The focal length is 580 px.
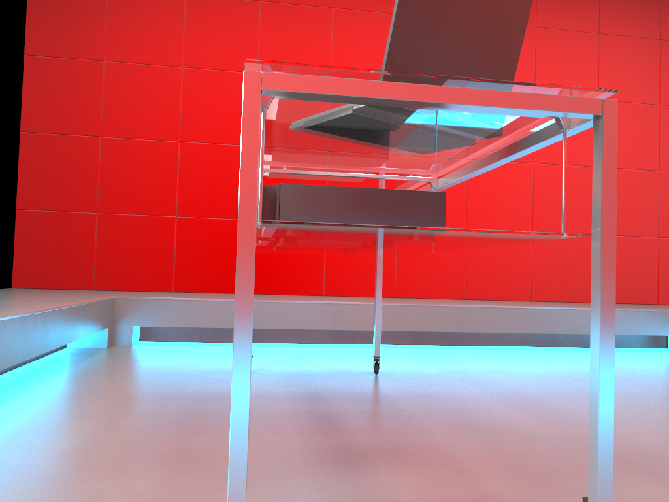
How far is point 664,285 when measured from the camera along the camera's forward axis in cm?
431

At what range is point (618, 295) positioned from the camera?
14.0 feet

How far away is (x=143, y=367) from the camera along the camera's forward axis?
235cm

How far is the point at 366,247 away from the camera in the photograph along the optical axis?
1.50 meters

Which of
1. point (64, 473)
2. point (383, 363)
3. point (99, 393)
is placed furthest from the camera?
point (383, 363)

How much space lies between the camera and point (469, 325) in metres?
3.26

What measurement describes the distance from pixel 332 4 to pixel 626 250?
2.78 m

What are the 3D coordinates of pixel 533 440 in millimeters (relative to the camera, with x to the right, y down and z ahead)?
(503, 478, 1464)

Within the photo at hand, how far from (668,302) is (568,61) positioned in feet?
6.36

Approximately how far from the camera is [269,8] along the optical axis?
13.0ft

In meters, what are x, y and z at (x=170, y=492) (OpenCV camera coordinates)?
(-0.30, 0.44, 1.05)

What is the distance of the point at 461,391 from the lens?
2070 millimetres

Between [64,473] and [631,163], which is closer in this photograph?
[64,473]

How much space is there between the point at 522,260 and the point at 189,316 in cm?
241

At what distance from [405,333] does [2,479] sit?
8.35 feet

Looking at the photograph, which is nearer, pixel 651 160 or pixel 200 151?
pixel 200 151

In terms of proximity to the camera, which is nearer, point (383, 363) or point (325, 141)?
point (325, 141)

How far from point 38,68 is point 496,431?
11.9 ft

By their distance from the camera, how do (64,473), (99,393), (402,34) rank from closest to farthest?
(402,34), (64,473), (99,393)

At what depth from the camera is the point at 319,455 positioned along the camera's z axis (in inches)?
50.7

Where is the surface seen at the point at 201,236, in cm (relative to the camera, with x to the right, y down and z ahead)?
(-88, -9, 385)

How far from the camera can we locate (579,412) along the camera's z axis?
1796mm

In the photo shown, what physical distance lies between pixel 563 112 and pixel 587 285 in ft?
12.2
